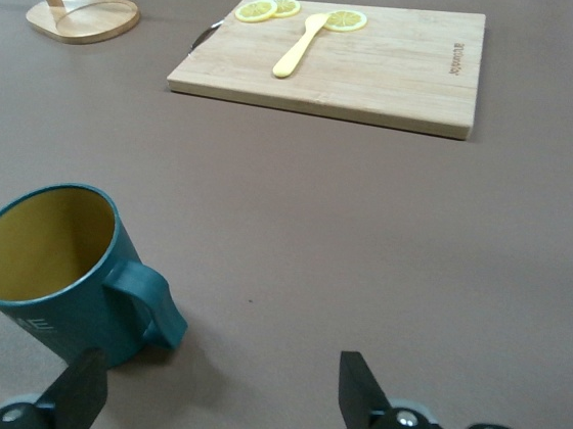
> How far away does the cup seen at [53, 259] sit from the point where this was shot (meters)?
Approximately 0.264 meters.
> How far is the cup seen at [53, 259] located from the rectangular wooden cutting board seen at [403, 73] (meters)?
About 0.388 meters.
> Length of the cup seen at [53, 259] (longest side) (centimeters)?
12.0 centimeters.
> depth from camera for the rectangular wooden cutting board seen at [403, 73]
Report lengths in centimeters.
42.6 centimeters from the camera.
